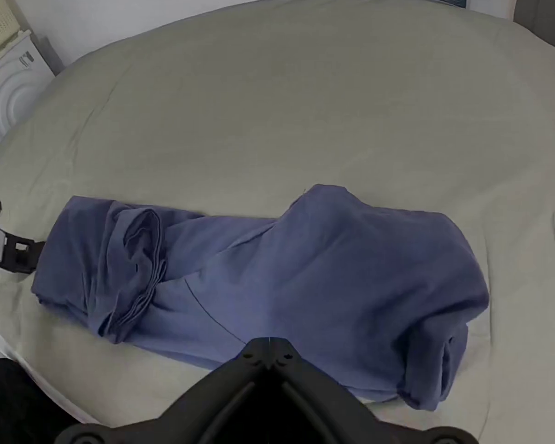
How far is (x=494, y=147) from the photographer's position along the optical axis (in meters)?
0.230

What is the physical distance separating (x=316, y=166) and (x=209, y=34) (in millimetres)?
572

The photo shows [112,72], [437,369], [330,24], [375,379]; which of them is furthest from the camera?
[112,72]

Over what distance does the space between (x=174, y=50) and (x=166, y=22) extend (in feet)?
1.904

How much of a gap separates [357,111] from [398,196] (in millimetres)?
130

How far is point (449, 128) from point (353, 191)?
15.8cm

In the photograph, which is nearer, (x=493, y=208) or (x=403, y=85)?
(x=493, y=208)

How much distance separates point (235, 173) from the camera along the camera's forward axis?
0.890 ft

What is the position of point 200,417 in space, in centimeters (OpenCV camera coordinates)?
(-1.9, 4.8, 5.0)

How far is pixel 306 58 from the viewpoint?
1.256ft

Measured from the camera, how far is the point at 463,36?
38.9cm

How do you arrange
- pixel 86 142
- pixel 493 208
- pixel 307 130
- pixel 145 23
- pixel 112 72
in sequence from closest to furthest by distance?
pixel 493 208 → pixel 307 130 → pixel 86 142 → pixel 112 72 → pixel 145 23

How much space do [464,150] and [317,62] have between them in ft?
0.864

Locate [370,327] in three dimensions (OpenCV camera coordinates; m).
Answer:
(0.055, 0.062, 0.141)

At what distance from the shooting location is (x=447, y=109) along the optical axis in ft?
0.890

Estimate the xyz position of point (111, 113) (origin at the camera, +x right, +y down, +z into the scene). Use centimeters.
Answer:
(-32.3, -21.5, 41.8)

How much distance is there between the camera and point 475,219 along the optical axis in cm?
19.8

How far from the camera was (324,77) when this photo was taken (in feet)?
1.118

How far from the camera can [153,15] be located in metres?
0.823

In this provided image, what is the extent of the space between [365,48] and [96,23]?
1306 millimetres

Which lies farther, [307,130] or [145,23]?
[145,23]

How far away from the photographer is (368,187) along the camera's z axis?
235mm

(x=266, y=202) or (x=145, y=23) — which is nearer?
(x=266, y=202)
